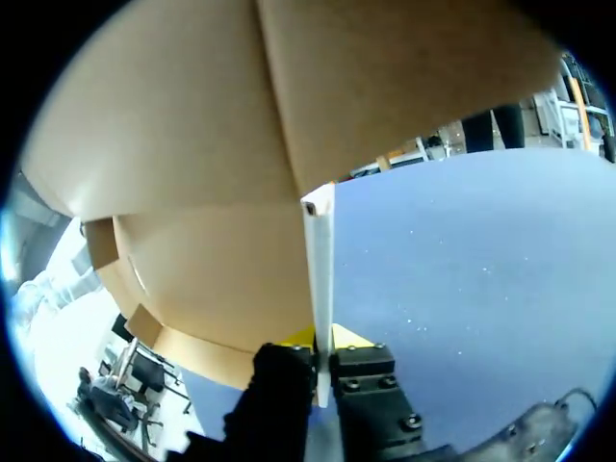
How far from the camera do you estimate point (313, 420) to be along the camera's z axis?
0.458 feet

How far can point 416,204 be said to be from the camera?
1.042 feet

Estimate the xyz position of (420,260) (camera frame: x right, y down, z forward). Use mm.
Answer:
(120, 16, 226)

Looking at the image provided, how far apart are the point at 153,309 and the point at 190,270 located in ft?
0.38

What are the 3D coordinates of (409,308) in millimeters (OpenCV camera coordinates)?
(90, 63, 187)

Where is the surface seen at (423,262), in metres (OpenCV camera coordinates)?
(0.122, 0.018, 0.220)

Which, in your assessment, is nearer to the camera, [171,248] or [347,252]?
[171,248]

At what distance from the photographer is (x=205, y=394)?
0.748ft

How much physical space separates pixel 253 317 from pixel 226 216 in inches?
2.89

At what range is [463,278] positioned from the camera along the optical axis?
6.68 inches

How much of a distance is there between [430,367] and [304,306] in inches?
4.75

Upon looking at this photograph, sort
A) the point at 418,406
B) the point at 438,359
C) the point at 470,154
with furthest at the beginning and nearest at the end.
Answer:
the point at 470,154 → the point at 438,359 → the point at 418,406

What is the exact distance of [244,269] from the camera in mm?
110

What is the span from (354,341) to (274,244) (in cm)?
6.1

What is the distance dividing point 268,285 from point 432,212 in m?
0.27

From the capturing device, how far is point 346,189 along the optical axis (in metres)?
0.57

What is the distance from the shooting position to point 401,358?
0.15 m

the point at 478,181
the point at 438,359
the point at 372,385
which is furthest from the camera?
the point at 478,181

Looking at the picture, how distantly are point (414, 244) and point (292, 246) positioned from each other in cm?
20.6

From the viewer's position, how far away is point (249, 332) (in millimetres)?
139

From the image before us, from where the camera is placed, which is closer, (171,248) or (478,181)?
(171,248)

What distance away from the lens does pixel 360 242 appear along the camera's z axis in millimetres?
327
